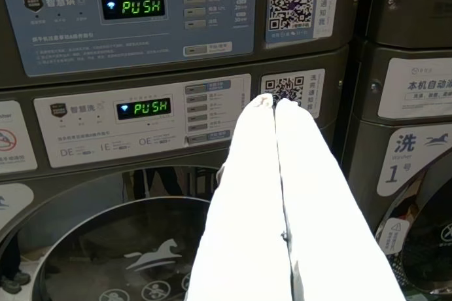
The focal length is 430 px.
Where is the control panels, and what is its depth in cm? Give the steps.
Location: (129, 25)
Edges: (14, 31), (254, 17)
Size in pixels = √((254 - 14)² + (31 - 17)²) = 240 px
Real size ≈ 27.9 cm
Depth = focal length · real size / size in pixels = 430 · 27.9 / 240 = 50.0 cm
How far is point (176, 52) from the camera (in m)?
0.534
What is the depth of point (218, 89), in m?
0.585
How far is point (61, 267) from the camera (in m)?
0.695
